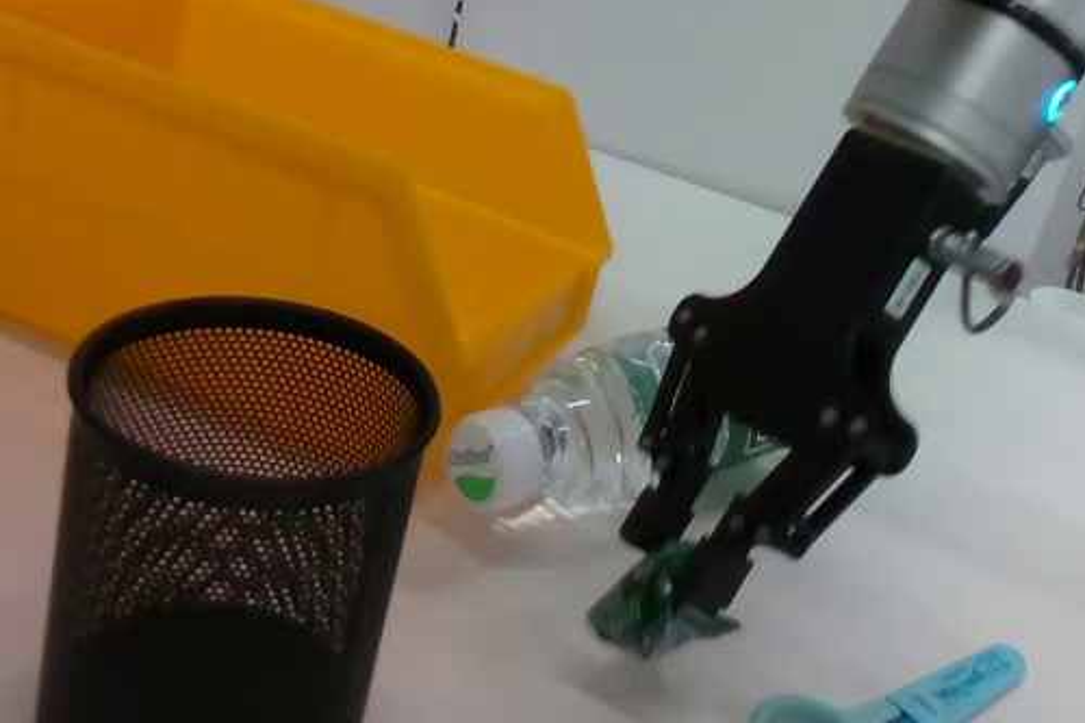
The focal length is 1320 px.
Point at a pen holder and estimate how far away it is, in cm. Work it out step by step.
Pixel: (239, 517)
Edges: (62, 502), (403, 534)
Apparent size = √((403 - 62)² + (534 - 502)²) = 342 px
Physical size ≈ 7.4 cm
Depth = focal length · physical size / apparent size = 1320 · 7.4 / 342 = 28.6 cm
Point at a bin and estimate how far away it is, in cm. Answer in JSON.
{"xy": [261, 189], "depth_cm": 43.7}
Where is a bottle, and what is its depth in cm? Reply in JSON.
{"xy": [571, 437], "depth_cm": 44.5}
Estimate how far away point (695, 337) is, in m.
0.399
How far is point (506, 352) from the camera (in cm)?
47.2
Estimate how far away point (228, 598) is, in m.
0.290
